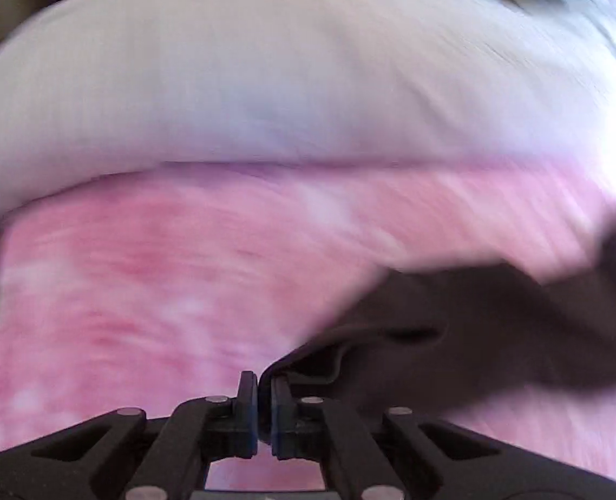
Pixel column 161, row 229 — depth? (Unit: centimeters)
32.5
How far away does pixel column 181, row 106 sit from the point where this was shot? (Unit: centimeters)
32.5
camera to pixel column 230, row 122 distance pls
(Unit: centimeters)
34.5
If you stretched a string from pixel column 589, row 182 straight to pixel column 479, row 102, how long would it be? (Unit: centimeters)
25.0
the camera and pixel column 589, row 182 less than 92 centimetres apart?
Yes.
